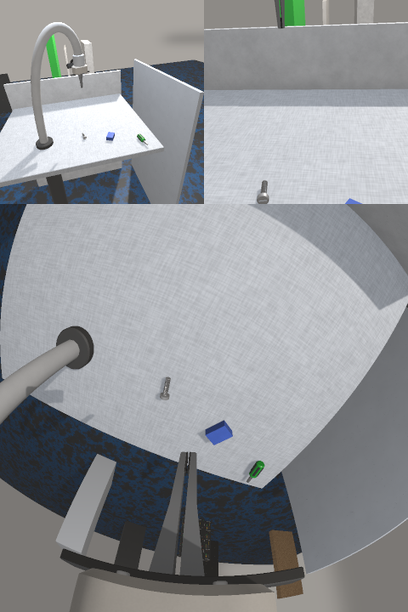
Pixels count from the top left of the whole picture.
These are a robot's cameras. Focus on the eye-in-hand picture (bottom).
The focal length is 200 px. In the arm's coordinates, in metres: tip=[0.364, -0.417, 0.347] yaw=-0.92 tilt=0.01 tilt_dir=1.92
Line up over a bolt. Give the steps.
Bolt: pixel (166, 389)
Where the gripper would land: (203, 346)
Gap right in the picture: about -0.070 m
Gap up in the picture: about -0.082 m
Picture right, in the arm's axes = (cos(yaw), sin(yaw)) = (cos(-0.92), sin(-0.92)) = (0.606, -0.796)
Picture up, in the arm's axes = (-sin(yaw), cos(yaw)) = (0.796, 0.606)
Move = gap right * picture right + gap up * picture up = -0.070 * (0.606, -0.796) + (-0.082) * (0.796, 0.606) = (-0.108, 0.006) m
Target = tip + move = (0.364, -0.417) + (-0.108, 0.006) = (0.256, -0.411) m
Distance to move = sqrt((-0.108)^2 + 0.006^2) = 0.108 m
Lined up before moving (within 0.02 m)? 0.108 >= 0.02, so no
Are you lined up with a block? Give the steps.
Block: pixel (218, 433)
Where the gripper would land: (203, 346)
Gap right in the picture: about 0.037 m
Gap up in the picture: about -0.178 m
Picture right, in the arm's axes = (cos(yaw), sin(yaw)) = (cos(-0.92), sin(-0.92)) = (0.606, -0.796)
Picture up, in the arm's axes = (-sin(yaw), cos(yaw)) = (0.796, 0.606)
Move = gap right * picture right + gap up * picture up = 0.037 * (0.606, -0.796) + (-0.178) * (0.796, 0.606) = (-0.119, -0.137) m
Target = tip + move = (0.364, -0.417) + (-0.119, -0.137) = (0.245, -0.554) m
Distance to move = sqrt((-0.119)^2 + (-0.137)^2) = 0.181 m
Lined up (within 0.02 m)? 0.181 >= 0.02, so no
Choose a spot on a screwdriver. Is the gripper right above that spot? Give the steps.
Screwdriver: pixel (256, 470)
Where the gripper would land: (203, 346)
Gap right in the picture: about 0.142 m
Gap up in the picture: about -0.300 m
Picture right, in the arm's axes = (cos(yaw), sin(yaw)) = (cos(-0.92), sin(-0.92)) = (0.606, -0.796)
Picture up, in the arm's axes = (-sin(yaw), cos(yaw)) = (0.796, 0.606)
Move = gap right * picture right + gap up * picture up = 0.142 * (0.606, -0.796) + (-0.300) * (0.796, 0.606) = (-0.153, -0.295) m
Target = tip + move = (0.364, -0.417) + (-0.153, -0.295) = (0.211, -0.712) m
Distance to move = sqrt((-0.153)^2 + (-0.295)^2) = 0.332 m
Lined up (within 0.02 m)? 0.332 >= 0.02, so no
